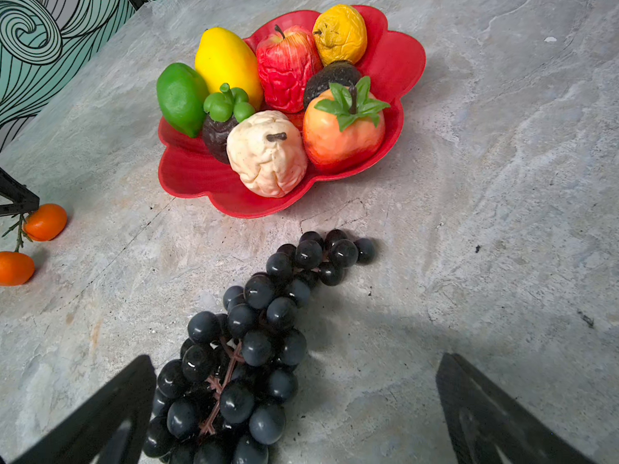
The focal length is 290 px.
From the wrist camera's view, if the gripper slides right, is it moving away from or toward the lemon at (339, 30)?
toward
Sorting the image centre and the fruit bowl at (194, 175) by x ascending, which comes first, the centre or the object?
the object
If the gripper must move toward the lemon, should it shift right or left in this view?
right
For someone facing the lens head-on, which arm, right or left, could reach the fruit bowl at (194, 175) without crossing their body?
right
